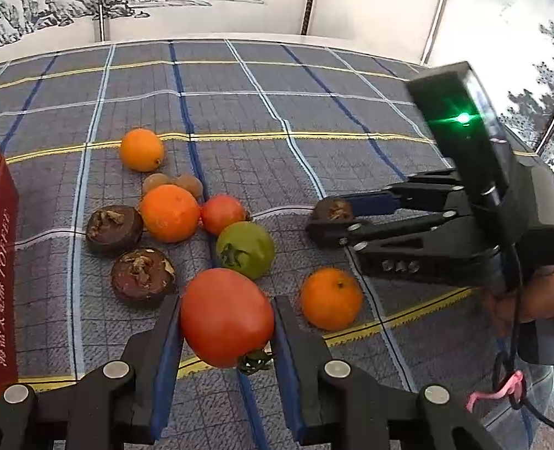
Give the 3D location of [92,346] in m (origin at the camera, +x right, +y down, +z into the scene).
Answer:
(-0.106, 0.073, 0.167)

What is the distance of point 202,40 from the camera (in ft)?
1.767

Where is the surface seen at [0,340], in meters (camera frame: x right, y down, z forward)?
(-0.150, 0.067, 0.133)

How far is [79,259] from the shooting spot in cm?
20.3

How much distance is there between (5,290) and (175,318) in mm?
156

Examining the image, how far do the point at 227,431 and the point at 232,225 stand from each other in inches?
4.90

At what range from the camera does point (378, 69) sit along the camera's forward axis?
59.9cm

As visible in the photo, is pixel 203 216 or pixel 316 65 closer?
pixel 203 216

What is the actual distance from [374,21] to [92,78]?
789 mm

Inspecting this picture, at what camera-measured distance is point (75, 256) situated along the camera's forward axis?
0.670 ft

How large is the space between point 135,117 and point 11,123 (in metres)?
0.160

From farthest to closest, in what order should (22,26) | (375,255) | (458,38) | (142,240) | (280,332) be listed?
(458,38) → (22,26) → (142,240) → (375,255) → (280,332)

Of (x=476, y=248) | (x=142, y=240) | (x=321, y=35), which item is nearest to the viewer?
(x=476, y=248)

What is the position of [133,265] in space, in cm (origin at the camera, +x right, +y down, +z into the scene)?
(-8.3, 2.4, 18.5)

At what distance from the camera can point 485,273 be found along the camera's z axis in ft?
0.457

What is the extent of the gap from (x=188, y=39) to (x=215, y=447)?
0.613m

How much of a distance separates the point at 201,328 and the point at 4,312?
6.09 inches

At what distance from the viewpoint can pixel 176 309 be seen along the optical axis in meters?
0.097

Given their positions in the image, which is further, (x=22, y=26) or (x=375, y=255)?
(x=22, y=26)

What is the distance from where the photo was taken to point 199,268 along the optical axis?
219mm

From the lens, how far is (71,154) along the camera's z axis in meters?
0.274

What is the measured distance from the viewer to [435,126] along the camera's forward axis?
13.7cm

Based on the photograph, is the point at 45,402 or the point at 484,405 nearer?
the point at 45,402
